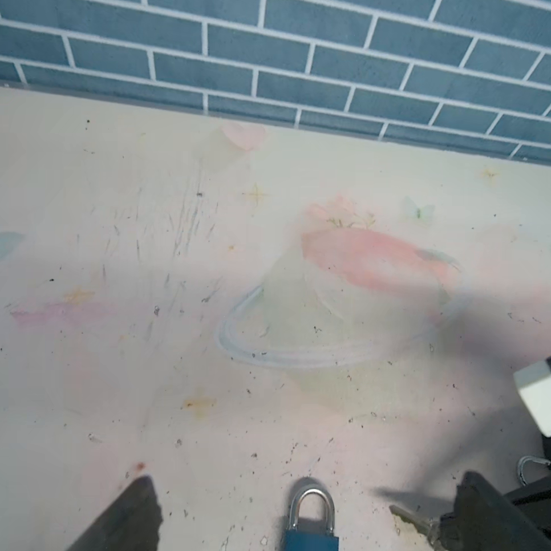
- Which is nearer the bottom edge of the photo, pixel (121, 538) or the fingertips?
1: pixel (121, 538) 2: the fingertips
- 1
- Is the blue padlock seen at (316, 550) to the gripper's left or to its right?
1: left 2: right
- 2
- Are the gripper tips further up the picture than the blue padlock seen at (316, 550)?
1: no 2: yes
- 2
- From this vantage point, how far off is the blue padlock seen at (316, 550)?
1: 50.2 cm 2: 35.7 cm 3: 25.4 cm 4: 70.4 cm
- 3
